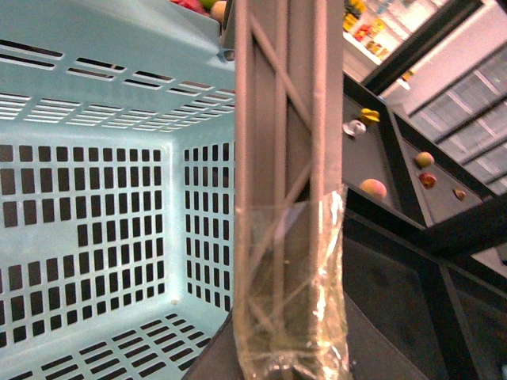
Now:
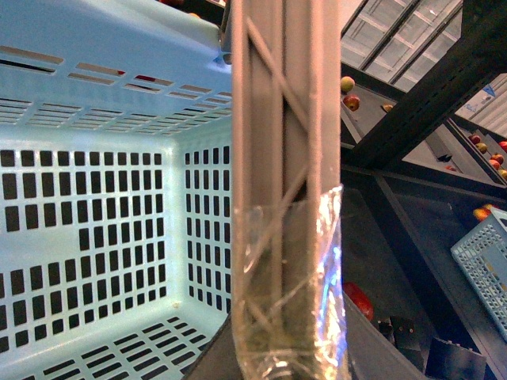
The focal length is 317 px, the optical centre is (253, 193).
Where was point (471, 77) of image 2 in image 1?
out of view
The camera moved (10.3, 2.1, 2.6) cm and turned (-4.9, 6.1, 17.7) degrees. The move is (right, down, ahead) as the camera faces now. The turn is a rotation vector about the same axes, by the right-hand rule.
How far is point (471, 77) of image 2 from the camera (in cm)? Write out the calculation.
In image 1: out of view, so can't triangulate
Estimated depth ~ 73.7 cm
